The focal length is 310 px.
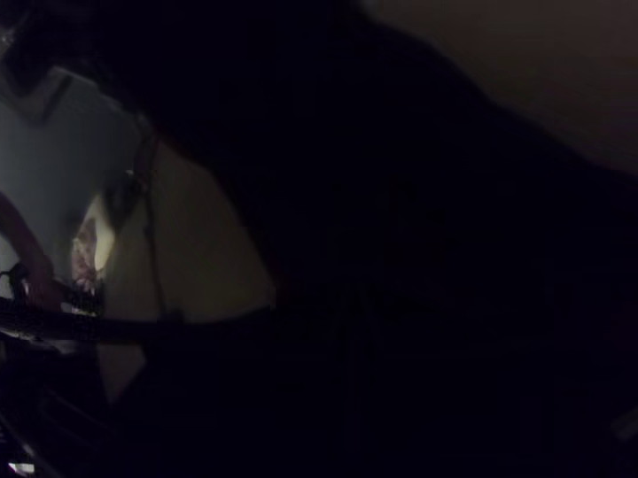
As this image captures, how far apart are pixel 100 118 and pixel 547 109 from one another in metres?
2.400

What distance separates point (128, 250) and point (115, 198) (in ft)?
6.248

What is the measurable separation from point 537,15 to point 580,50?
0.170ft

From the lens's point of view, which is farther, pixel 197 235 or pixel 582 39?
pixel 197 235

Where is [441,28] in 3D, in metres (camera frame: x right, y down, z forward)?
(0.101, -0.178, 0.198)

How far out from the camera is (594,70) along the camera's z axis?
0.121m

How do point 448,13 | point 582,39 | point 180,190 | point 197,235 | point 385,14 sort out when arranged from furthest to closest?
point 180,190
point 197,235
point 385,14
point 448,13
point 582,39

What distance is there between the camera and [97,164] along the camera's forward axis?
1803 millimetres

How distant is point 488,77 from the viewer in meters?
0.170

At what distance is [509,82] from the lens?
16.1cm

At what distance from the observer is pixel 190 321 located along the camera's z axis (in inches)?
11.85

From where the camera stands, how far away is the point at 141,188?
451 mm

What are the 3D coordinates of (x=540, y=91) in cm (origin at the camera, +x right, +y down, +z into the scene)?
(14.8, -9.7, 14.7)

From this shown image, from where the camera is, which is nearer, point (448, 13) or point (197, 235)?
point (448, 13)

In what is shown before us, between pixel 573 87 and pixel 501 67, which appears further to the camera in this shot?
pixel 501 67

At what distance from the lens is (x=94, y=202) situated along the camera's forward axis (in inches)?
71.44

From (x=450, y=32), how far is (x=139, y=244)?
0.485m

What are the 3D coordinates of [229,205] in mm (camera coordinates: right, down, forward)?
(-90, -31, 295)

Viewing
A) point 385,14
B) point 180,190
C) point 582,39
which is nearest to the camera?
point 582,39

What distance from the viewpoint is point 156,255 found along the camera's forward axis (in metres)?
0.372

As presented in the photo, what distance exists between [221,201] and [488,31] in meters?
0.298

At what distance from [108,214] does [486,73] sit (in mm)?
2241

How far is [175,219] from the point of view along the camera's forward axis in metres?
0.356
